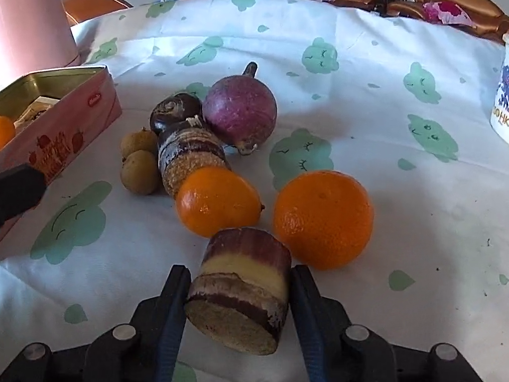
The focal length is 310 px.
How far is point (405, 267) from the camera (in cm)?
13.6
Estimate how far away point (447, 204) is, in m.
0.162
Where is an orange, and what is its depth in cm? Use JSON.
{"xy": [324, 209], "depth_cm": 12.6}
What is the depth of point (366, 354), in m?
0.066
